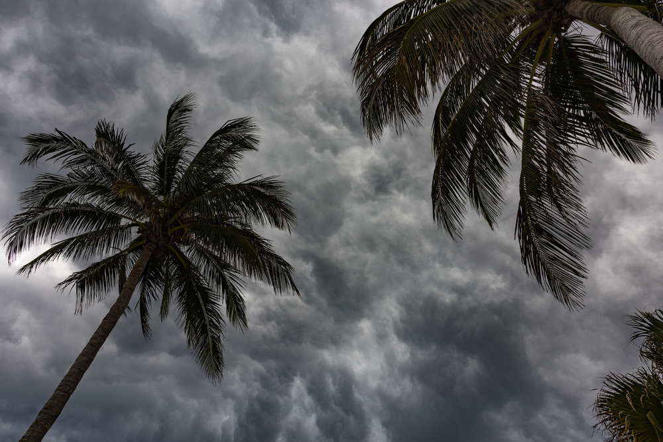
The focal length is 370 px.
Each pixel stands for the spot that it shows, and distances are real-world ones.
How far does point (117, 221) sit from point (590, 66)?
11.4 metres

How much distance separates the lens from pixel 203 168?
9305 mm

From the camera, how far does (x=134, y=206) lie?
9898 mm

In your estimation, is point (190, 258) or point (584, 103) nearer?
point (584, 103)

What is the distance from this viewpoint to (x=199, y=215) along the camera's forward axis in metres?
9.87

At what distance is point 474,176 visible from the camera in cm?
692

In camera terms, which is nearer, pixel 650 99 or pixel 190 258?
pixel 650 99

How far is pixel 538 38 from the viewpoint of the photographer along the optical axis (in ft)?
18.6

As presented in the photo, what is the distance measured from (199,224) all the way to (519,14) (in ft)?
25.7

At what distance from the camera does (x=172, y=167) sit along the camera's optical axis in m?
10.6

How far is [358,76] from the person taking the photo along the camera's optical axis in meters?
5.23

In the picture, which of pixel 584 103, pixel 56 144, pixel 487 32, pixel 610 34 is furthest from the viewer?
pixel 56 144

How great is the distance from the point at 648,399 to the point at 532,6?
538cm

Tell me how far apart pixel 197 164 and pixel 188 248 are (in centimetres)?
270

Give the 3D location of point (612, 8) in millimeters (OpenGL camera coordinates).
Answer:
(3288, 2487, -4293)

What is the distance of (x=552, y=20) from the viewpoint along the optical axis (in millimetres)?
5137

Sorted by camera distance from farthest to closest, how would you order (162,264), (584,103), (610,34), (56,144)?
(162,264) → (56,144) → (584,103) → (610,34)

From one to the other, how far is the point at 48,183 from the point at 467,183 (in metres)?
10.3

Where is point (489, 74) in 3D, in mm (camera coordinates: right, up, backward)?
(2463, 2282, -5723)

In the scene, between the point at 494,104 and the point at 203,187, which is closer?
the point at 494,104

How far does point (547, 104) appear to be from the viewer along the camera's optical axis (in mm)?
4973

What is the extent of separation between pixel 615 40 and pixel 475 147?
2.72 m

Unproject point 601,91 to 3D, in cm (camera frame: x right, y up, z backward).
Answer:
(456, 220, -622)
